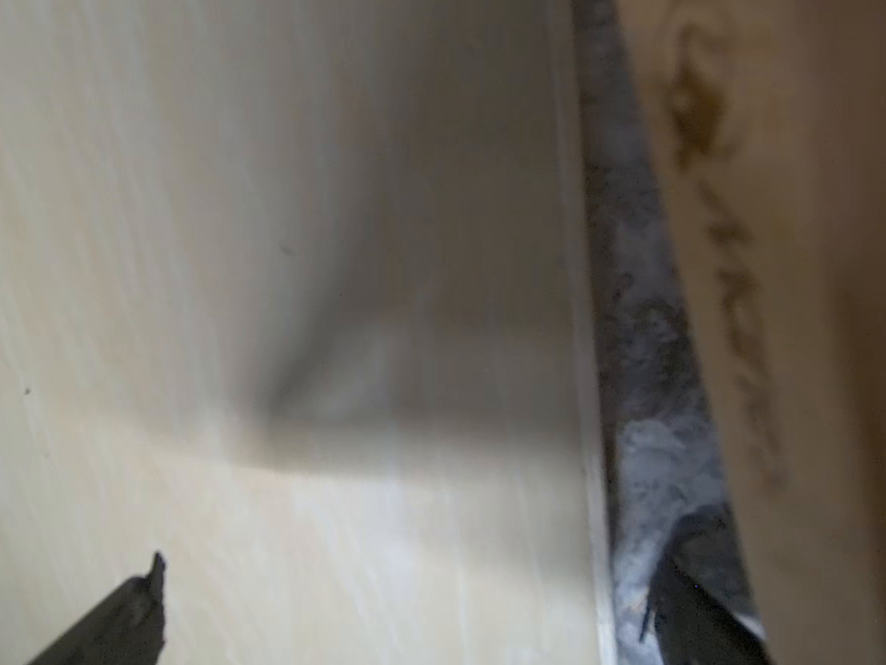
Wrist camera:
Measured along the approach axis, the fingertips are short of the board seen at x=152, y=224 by 4.8 cm.
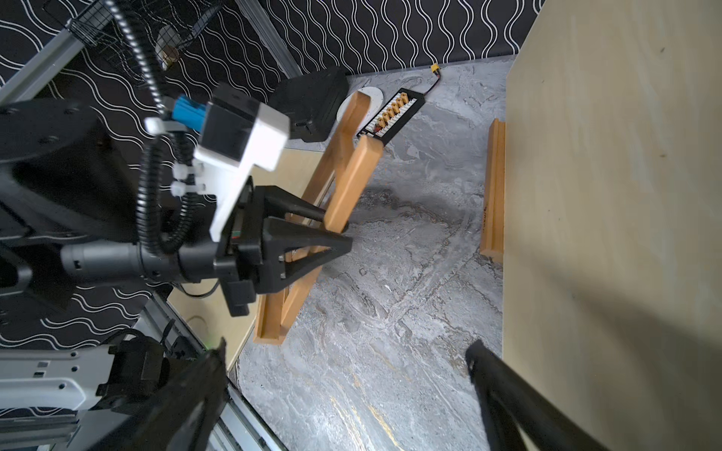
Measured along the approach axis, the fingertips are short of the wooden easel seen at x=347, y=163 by 17.0 cm.
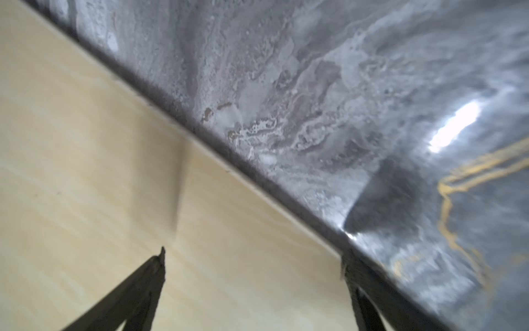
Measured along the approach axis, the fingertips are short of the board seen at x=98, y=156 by 5.9 cm.
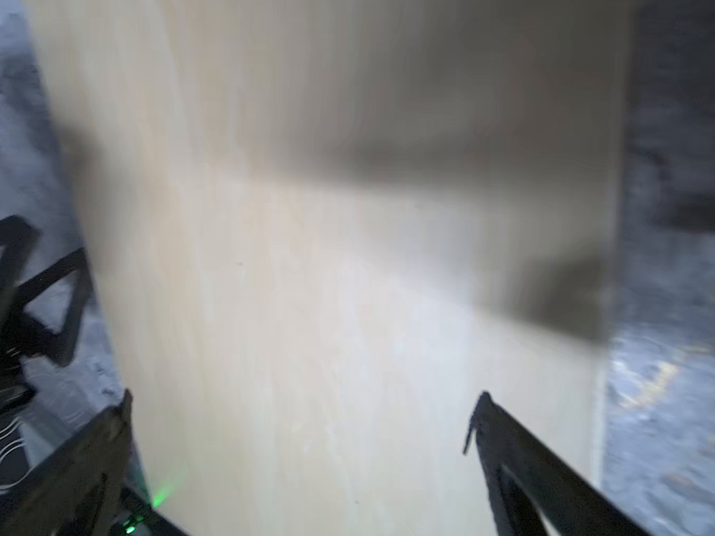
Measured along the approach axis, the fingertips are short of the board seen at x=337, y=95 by 8.2 cm.
